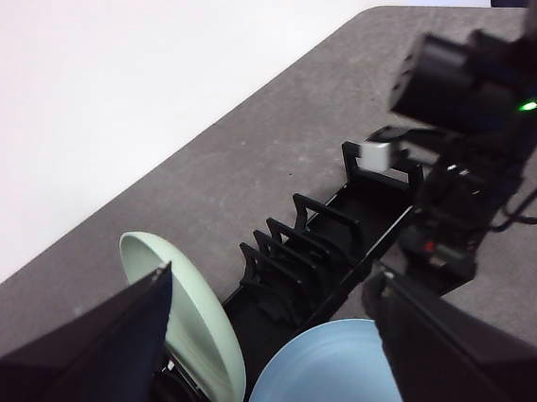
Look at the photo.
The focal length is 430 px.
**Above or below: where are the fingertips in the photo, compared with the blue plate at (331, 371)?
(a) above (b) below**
(a)

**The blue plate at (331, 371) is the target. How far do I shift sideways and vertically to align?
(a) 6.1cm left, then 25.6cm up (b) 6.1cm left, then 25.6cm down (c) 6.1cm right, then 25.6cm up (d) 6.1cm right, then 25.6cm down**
(d)

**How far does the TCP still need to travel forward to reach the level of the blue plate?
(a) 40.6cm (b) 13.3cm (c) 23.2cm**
(c)

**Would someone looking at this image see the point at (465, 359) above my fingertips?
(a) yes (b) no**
(b)

